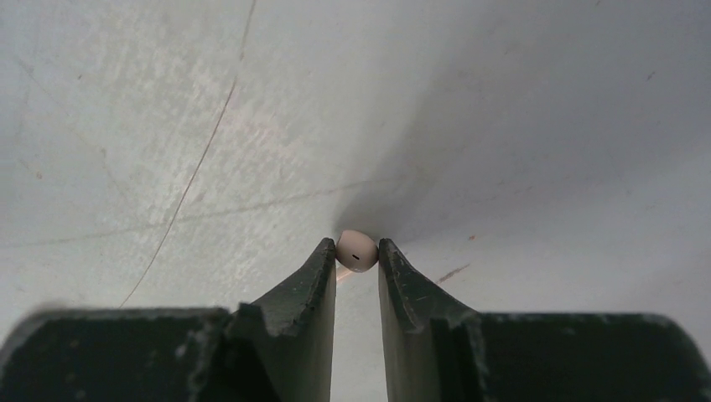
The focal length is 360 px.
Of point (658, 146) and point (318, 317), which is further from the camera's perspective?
point (658, 146)

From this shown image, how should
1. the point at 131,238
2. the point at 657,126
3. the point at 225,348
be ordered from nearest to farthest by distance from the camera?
the point at 225,348, the point at 657,126, the point at 131,238

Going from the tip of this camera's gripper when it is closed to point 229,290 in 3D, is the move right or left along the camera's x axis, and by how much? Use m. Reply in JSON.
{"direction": "left", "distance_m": 0.065}

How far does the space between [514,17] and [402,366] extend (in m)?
0.094

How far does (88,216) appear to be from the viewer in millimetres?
161

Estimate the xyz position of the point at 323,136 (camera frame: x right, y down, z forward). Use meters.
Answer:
(-0.012, -0.022, 0.126)

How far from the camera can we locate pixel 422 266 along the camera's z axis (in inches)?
6.30

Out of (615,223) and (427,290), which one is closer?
(427,290)

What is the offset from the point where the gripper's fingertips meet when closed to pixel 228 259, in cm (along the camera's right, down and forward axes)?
(-6.0, 0.9, 2.0)

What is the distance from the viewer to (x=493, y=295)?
0.547 feet

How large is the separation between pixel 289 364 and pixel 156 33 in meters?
0.105

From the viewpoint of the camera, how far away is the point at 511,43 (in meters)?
0.102

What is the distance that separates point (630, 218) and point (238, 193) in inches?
5.92

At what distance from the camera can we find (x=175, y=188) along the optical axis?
146 millimetres

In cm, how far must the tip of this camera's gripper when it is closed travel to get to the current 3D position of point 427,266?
3.5

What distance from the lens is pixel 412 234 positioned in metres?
0.149

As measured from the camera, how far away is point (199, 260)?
0.173m

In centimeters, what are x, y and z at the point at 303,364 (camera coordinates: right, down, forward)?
(-1.1, 3.4, 7.4)

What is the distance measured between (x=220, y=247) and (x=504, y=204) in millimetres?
123

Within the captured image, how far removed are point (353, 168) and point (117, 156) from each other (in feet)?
0.302

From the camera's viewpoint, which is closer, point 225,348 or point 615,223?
point 225,348

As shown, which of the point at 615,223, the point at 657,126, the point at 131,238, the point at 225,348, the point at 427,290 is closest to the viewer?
the point at 225,348

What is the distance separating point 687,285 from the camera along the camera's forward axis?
15.1 centimetres

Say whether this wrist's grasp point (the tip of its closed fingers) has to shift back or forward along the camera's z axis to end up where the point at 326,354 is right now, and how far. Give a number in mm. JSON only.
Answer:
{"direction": "back", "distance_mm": 30}

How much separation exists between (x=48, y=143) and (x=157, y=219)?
48 millimetres

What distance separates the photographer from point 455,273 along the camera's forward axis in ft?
0.526

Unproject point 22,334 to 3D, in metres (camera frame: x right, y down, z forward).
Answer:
(-0.031, 0.012, 0.033)
